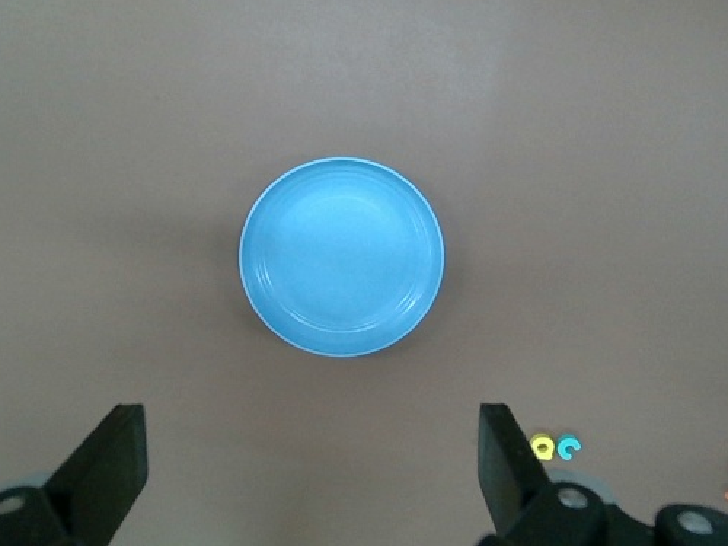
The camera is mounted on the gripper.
**Question:** What's the depth to the blue plate at column 339, row 258? Say it as you would aloud.
**Answer:** fifty-six centimetres

